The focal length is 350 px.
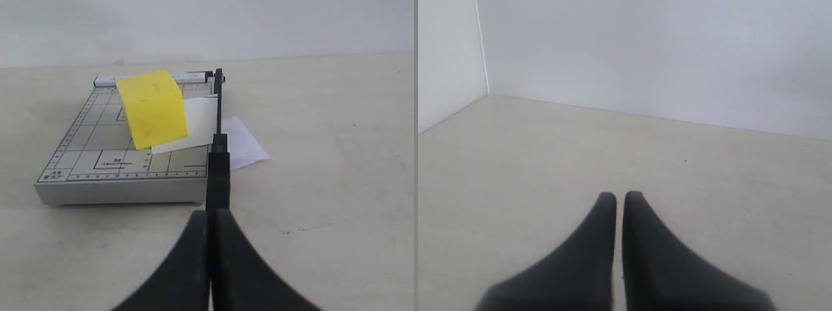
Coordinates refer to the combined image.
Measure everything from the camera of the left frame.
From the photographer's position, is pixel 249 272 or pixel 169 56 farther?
pixel 169 56

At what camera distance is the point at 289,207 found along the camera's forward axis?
36.0 cm

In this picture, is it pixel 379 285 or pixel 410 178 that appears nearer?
pixel 379 285

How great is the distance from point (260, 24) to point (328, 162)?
307 millimetres

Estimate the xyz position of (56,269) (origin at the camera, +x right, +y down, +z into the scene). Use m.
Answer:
(-0.134, 0.101, 0.324)

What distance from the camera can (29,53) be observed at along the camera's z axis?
0.666 metres

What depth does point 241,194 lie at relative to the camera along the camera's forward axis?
37.8 centimetres

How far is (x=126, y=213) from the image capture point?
0.370 metres

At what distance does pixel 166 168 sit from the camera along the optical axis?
36.2 cm

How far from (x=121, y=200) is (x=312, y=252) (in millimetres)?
193

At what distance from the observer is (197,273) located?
0.080 meters

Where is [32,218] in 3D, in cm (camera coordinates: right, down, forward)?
(-18.0, 6.5, 37.3)

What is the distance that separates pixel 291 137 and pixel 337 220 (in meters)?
0.138

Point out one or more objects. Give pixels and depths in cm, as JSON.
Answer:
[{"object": "yellow cube", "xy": [153, 109], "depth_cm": 36.8}, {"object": "cutter blade", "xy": [218, 102], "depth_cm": 45.3}, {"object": "white paper", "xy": [200, 123], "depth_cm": 42.3}]

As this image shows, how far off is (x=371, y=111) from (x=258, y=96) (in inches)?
6.33

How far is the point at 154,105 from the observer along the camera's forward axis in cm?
36.5

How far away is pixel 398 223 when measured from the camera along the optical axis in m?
0.335

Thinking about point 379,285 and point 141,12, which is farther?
point 141,12
